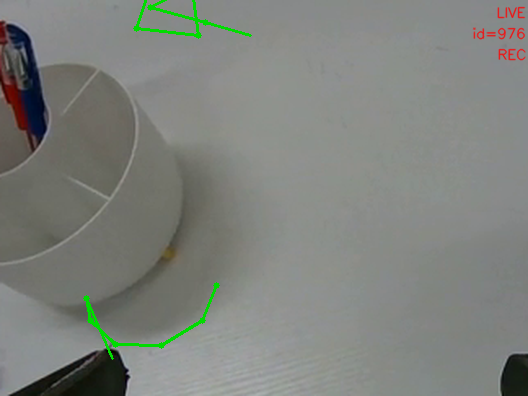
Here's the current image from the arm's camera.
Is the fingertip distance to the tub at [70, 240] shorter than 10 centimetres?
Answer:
no
